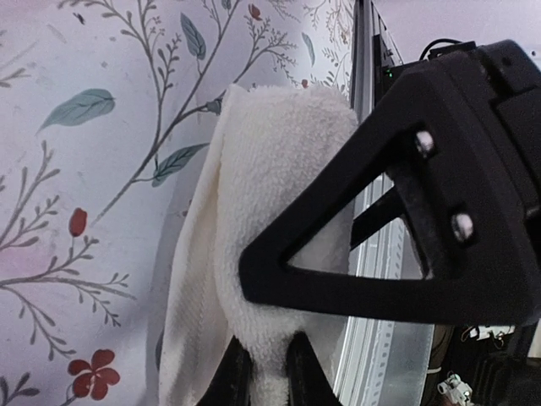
> Relative to the camera, is point <184, 41> farther off than point <421, 224>? Yes or no?
Yes
> distance camera point <271, 373>
No need to be exact.
8 centimeters
> Estimate, in the real 3D scene, the distance from point <395, 136> to point <184, 41>. No need to be exact.
9 centimeters
